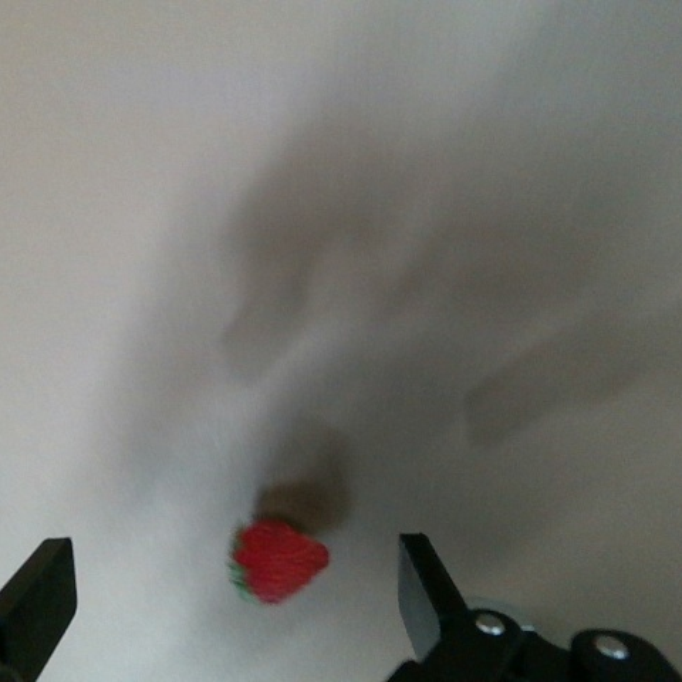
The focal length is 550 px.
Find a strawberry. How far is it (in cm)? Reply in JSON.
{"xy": [277, 560], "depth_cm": 20.0}
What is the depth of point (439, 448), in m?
0.18
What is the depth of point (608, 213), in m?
0.14
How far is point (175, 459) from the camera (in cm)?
21.4
